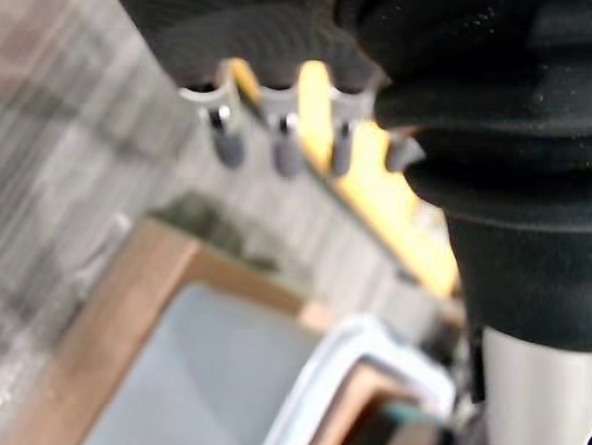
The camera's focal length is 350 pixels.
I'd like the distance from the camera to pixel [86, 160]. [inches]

Approx. 21.7 in.

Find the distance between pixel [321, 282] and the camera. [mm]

Approx. 1077 mm.

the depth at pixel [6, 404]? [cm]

Approx. 54.0 cm.

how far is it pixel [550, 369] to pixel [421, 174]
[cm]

Approx. 4.8 cm.

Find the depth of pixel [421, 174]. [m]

Approx. 0.068 m.

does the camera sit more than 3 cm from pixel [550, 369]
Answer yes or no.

Yes.

